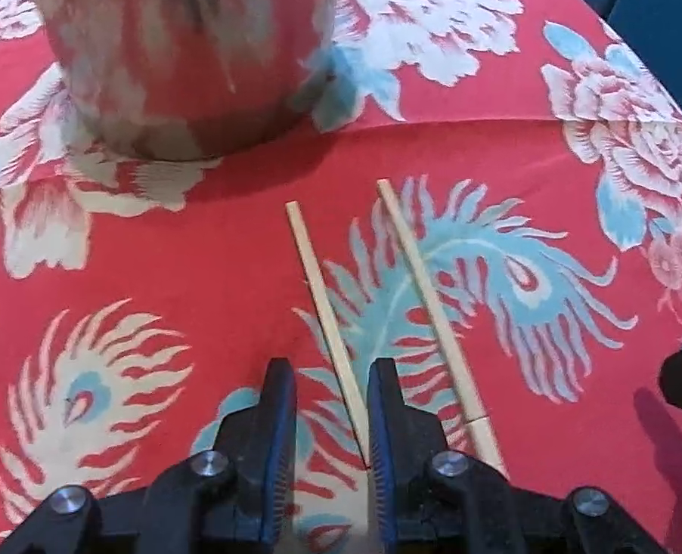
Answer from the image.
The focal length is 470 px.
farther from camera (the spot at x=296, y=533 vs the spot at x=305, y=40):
spot at x=305, y=40
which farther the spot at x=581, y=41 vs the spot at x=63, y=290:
spot at x=581, y=41
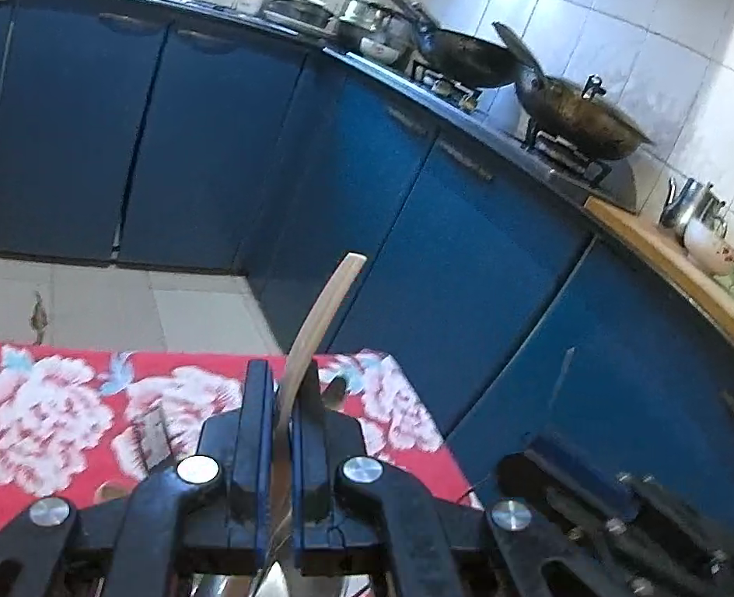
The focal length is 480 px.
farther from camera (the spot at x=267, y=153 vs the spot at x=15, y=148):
spot at x=267, y=153
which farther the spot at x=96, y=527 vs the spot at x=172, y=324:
spot at x=172, y=324
